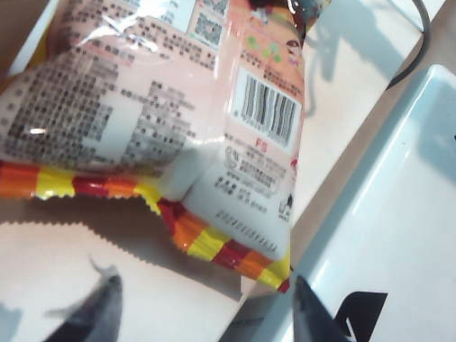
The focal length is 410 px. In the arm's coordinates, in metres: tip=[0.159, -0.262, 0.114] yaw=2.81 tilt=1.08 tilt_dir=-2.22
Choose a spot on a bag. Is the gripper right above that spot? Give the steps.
Bag: at (149, 91)
Spot straight below the gripper: (104, 311)
Error right in the picture ≈ -0.012 m, ignoring height (the point only appears right of the landing spot because of the viewpoint)
Error up in the picture ≈ 0.067 m
Picture right, in the arm's axes = (cos(yaw), sin(yaw)) = (cos(2.81), sin(2.81)) = (-0.946, 0.326)
Picture up, in the arm's axes = (-sin(yaw), cos(yaw)) = (-0.326, -0.946)
Move = error right × picture right + error up × picture up = -0.012 × (-0.946, 0.326) + 0.067 × (-0.326, -0.946) = (-0.010, -0.067) m
New position = tip + move = (0.159, -0.262) + (-0.010, -0.067) = (0.149, -0.329) m
Distance to move = √((-0.010)² + (-0.067)²) = 0.068 m
Lined up (within 0.02 m)? 0.068 ≥ 0.02, so no
